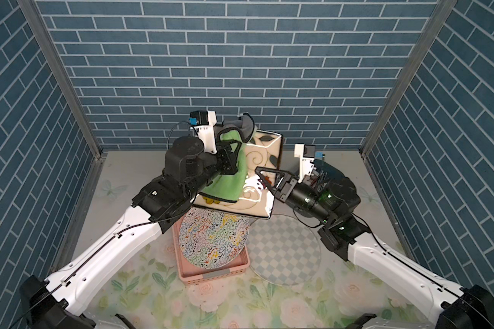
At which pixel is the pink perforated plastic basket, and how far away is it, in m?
(187, 273), 0.883 m
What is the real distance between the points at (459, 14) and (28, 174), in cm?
131.0
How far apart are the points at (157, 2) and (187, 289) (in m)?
0.853
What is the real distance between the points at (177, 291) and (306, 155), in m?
0.558
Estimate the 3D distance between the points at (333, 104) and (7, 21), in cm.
106.0
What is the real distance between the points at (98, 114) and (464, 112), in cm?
120.6
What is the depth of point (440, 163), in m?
0.855
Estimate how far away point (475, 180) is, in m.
0.730
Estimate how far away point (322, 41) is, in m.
0.905
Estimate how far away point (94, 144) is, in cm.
121.3
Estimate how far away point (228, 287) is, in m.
0.862
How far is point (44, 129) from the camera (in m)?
0.904
